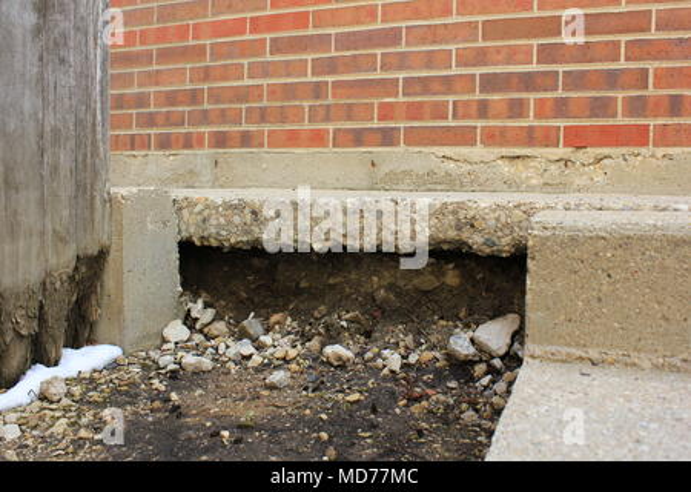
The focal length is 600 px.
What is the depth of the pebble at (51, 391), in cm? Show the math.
Edge pixels: (39, 389), (67, 389)
Physical size ≈ 7.0 cm
Size in pixels = 67 - 39 = 28 px
Distance from the camera = focal length × physical size / size in pixels = 600 × 7.0 / 28 = 150.0 cm
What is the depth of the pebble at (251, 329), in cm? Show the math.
Edge pixels: (238, 329), (264, 329)
Physical size ≈ 8.2 cm
Size in pixels = 264 - 238 = 26 px
Distance from the camera = focal length × physical size / size in pixels = 600 × 8.2 / 26 = 189.2 cm
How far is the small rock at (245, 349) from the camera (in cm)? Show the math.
Edge pixels: (240, 339), (250, 356)
Physical size ≈ 5.8 cm
Size in pixels = √((250 - 240)² + (356 - 339)²) = 20 px
Distance from the camera = focal length × physical size / size in pixels = 600 × 5.8 / 20 = 174.0 cm
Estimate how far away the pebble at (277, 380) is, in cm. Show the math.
Edge pixels: (265, 379), (290, 379)
Physical size ≈ 6.8 cm
Size in pixels = 290 - 265 = 25 px
Distance from the camera = focal length × physical size / size in pixels = 600 × 6.8 / 25 = 163.2 cm
